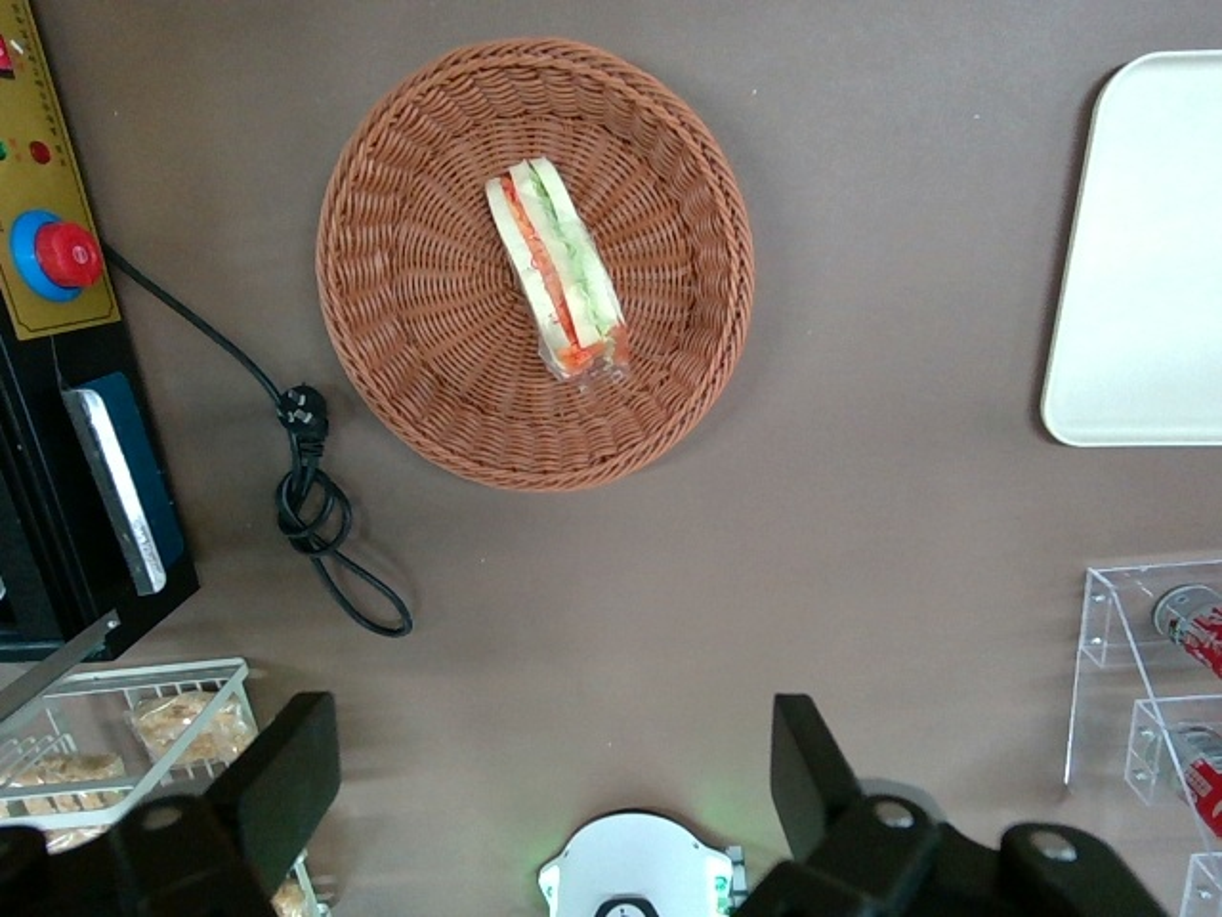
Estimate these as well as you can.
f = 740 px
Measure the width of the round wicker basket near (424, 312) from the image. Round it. 29 cm
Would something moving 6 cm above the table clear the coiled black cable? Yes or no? yes
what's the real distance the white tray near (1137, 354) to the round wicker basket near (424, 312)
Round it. 53 cm
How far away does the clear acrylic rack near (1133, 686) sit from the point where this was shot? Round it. 64 cm
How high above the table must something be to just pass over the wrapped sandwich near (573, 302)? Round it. 12 cm
